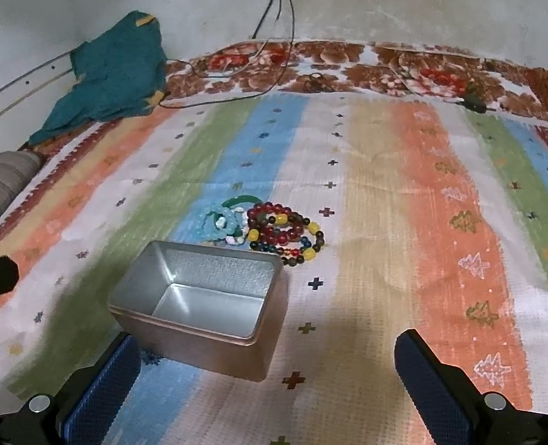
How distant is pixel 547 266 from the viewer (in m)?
0.298

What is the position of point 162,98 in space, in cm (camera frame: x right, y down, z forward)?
(-33.8, -38.6, 89.7)

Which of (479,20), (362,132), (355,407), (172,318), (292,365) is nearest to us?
(355,407)

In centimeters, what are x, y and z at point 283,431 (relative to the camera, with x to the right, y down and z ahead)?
(0.8, 15.8, 20.6)

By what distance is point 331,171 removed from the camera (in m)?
0.482

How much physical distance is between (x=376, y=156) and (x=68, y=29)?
136.3 centimetres

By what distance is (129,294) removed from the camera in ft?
0.901

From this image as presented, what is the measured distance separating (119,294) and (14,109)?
1.071 metres

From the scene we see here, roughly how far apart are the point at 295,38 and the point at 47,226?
0.930 metres

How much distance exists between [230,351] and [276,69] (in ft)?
2.908

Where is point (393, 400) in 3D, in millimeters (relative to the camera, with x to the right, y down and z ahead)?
(99, 143, 219)

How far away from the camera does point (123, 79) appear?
0.870 m

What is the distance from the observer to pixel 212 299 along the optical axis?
325 millimetres

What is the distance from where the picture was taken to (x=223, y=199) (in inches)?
18.30

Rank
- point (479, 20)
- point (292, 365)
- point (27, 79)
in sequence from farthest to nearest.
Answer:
point (27, 79) > point (479, 20) > point (292, 365)

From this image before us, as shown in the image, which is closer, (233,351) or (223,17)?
(233,351)

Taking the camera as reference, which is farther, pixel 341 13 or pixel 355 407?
pixel 341 13

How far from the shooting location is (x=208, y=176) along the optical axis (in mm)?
516

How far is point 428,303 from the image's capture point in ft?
0.957

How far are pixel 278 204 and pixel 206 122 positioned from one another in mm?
361

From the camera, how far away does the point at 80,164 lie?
25.29 inches

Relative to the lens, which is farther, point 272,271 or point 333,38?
point 333,38

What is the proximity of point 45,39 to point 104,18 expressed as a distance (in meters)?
0.264
